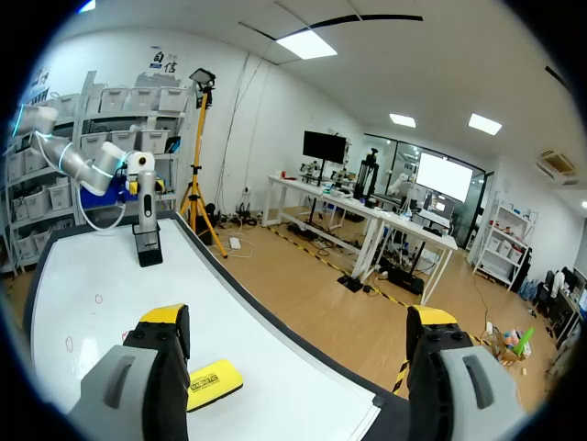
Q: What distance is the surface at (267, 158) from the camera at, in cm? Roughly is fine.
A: 310 centimetres
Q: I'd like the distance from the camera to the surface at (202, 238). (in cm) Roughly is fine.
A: 184 centimetres
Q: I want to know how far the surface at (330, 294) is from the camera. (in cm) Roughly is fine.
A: 167 centimetres
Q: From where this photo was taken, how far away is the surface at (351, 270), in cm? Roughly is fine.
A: 211 centimetres
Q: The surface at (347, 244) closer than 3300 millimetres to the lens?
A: yes
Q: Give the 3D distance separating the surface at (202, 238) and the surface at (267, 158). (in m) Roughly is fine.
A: 1.84 metres
